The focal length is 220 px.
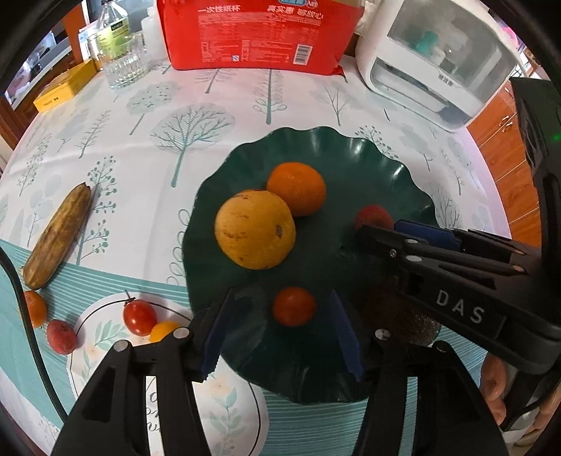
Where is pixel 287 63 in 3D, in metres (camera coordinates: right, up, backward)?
(0.013, 0.273, -0.258)

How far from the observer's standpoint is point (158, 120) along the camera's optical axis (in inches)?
8.10

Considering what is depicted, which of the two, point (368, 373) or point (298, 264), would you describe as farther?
point (298, 264)

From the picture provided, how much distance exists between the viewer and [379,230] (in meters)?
0.128

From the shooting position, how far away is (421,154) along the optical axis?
252mm

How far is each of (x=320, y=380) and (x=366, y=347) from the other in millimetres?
84

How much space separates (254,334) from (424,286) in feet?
0.375

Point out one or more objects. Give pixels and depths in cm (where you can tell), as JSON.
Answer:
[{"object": "white appliance", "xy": [438, 56]}, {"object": "red package", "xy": [259, 33]}, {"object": "dark green scalloped plate", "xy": [368, 168], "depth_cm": 20.0}, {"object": "glass", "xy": [122, 63]}, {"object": "small red tomato", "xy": [293, 306], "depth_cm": 13.6}, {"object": "red lychee", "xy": [372, 218], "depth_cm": 15.6}]

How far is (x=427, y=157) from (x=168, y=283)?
0.366 meters

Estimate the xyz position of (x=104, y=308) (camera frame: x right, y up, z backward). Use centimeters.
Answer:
(-15.4, -6.2, -13.6)

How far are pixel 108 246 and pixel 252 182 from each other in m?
0.147

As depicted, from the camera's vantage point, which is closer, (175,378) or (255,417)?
(175,378)

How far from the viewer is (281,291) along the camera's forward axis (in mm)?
143

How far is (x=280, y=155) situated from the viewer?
184 mm

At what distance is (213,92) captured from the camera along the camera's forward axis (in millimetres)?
233

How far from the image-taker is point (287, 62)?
0.255 meters

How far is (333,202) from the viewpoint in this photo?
18.9 cm

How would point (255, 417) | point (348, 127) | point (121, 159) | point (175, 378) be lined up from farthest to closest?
point (348, 127), point (121, 159), point (255, 417), point (175, 378)
